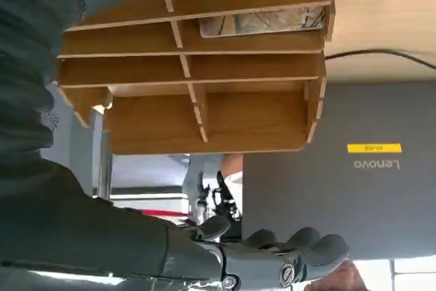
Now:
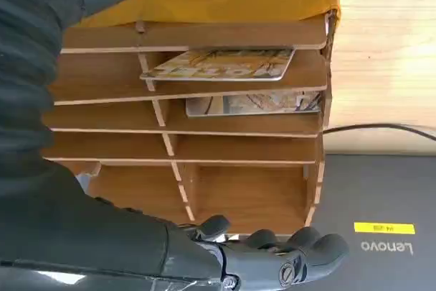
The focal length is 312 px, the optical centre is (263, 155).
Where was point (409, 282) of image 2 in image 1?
[396, 192]
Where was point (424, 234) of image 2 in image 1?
[410, 152]
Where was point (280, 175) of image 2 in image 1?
[283, 98]
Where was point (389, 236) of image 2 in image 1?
[379, 154]
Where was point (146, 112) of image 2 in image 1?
[165, 34]
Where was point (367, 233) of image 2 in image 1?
[359, 153]
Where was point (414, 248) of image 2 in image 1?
[401, 165]
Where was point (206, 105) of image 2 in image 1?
[219, 25]
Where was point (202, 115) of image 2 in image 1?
[216, 35]
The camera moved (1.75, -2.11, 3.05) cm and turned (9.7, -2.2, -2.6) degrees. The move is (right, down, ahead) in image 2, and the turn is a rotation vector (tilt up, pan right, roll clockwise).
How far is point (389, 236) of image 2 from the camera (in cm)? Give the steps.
Same point in image 1: (379, 154)
Lens distortion: small
Corrected for the turn = (379, 154) rotated by (-9.7, 2.2, 2.6) degrees = (393, 213)
Disparity in y = 213 - 236 = -23 px
Pixels from centre = 213 - 155 = 58 px
Depth = (focal length * move down - pixels from centre * move ahead) / disparity = (312 * (-2.11) - 58 * 3.05) / (-23) = (-658.32 - 176.9) / (-23) = -835.22 / (-23) = 36.3 cm
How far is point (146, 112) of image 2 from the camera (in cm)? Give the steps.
Same point in image 1: (165, 34)
Lens distortion: small
Corrected for the turn = (165, 34) rotated by (-9.7, 2.2, 2.6) degrees = (187, 89)
Disparity in x = 187 - 146 = 41 px
Pixels from centre = 187 - 263 = -76 px
Depth = (focal length * move right - pixels from centre * move ahead) / disparity = (312 * 1.75 - (-76) * 3.05) / 41 = (546 - (-231.8)) / 41 = 777.8 / 41 = 19.0 cm
